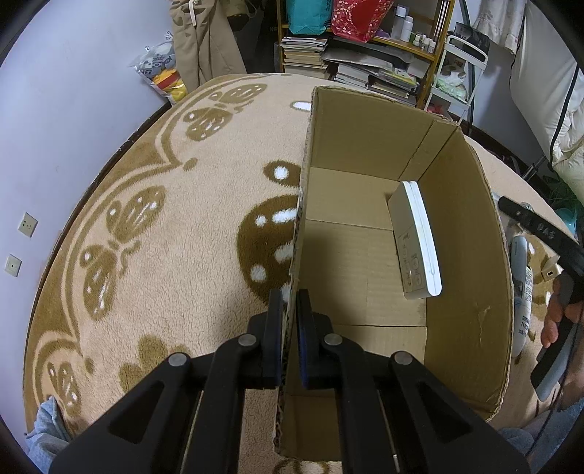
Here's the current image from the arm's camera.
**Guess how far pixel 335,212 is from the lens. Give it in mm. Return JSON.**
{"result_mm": 229}

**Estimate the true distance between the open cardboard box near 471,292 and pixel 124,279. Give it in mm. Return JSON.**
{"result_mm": 345}

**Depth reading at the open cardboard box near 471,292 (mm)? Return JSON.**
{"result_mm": 132}

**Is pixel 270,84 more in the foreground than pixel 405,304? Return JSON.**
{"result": false}

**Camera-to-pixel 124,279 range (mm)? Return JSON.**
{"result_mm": 208}

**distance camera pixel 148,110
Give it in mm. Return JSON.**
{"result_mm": 874}

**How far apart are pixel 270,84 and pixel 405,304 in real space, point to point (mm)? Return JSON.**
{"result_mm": 432}

